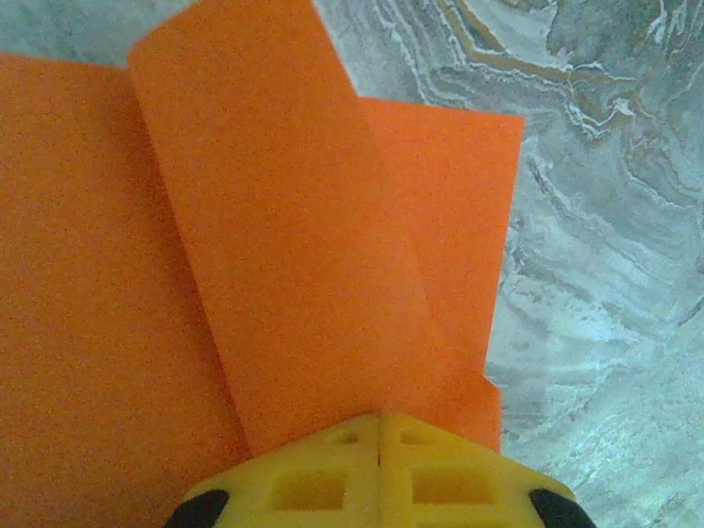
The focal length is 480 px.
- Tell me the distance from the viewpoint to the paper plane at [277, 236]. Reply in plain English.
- The range from the camera to the paper plane at [277, 236] is 6.4 cm.
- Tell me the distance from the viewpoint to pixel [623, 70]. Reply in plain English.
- The range from the camera to pixel [623, 70] is 11.4 cm.
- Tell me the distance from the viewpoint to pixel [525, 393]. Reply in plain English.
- The range from the camera to pixel [525, 393] is 12.6 cm.
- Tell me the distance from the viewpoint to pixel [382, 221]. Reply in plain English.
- The range from the camera to pixel [382, 221] is 7.2 cm.
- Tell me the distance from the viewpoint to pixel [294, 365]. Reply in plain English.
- The range from the camera to pixel [294, 365] is 7.3 cm.
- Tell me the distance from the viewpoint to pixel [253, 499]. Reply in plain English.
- The range from the camera to pixel [253, 499] is 6.3 cm.
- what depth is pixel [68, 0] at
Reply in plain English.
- The distance from the camera to pixel [68, 0] is 5.0 cm.
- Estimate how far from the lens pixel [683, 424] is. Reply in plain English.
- Pixel [683, 424] lies at roughly 22.3 cm from the camera.
